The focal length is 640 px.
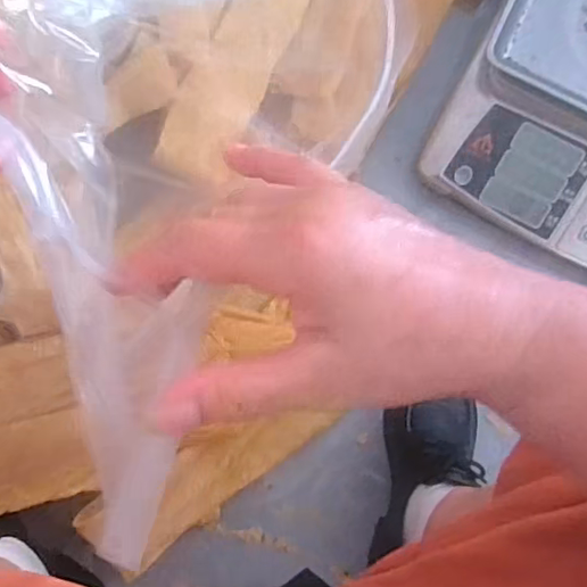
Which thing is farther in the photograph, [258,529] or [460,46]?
[460,46]

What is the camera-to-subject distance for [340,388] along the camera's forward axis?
21.6cm

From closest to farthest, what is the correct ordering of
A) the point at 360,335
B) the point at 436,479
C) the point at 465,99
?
the point at 360,335, the point at 436,479, the point at 465,99

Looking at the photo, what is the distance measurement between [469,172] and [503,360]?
55.0 cm

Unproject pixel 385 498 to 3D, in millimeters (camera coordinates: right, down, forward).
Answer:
(96, 221, 667)

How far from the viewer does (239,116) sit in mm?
652

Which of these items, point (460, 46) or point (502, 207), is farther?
point (460, 46)

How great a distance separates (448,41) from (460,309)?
27.15 inches

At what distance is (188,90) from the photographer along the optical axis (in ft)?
2.008

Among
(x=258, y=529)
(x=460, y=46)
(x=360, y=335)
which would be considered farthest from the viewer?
(x=460, y=46)

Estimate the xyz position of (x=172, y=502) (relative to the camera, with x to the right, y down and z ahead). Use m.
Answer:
(-0.116, 0.201, 0.586)

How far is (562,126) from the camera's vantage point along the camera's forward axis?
709 millimetres

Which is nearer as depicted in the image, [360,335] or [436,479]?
[360,335]

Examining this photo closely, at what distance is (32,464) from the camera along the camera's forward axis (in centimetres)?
55.1

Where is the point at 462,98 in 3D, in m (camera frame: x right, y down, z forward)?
(0.177, -0.201, 0.731)

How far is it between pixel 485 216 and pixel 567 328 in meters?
0.545

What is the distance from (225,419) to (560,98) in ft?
1.997

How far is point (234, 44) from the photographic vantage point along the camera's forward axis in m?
0.648

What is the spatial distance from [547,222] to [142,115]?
44.2cm

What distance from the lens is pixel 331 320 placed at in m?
0.213

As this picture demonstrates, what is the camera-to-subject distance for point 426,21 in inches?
30.50

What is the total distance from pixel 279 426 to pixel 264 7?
0.416m

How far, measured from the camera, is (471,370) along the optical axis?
21.2cm
